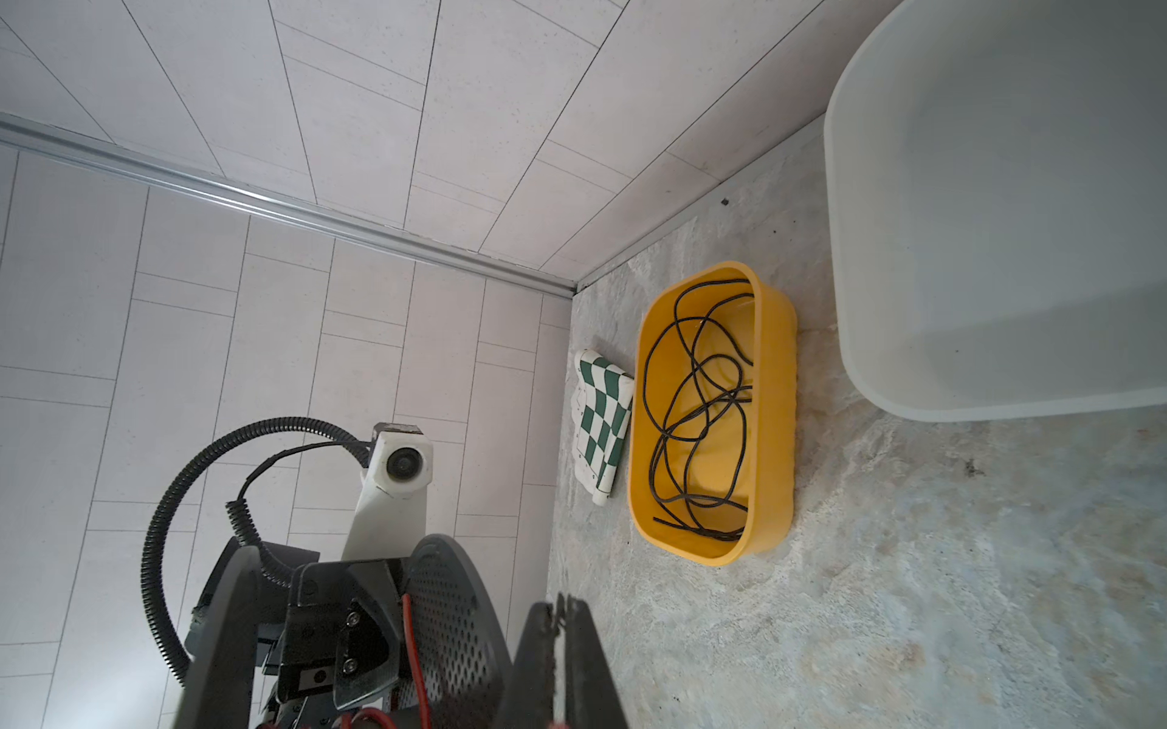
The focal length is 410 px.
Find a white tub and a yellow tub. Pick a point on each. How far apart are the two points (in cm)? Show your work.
White tub: pixel (1011, 220), depth ~ 24.2 cm
Yellow tub: pixel (777, 404), depth ~ 32.6 cm
Gap in the image plane ~ 14.1 cm
Depth gap = 32.6 - 24.2 = 8.4 cm
Total distance = sqrt(gap in the image plane**2 + depth gap**2) = sqrt(14.1**2 + 8.4**2) = 16.4 cm
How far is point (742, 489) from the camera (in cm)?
38.2
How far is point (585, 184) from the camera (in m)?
0.543
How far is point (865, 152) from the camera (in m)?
0.290
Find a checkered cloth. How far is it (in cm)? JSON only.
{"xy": [603, 423], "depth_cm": 61.8}
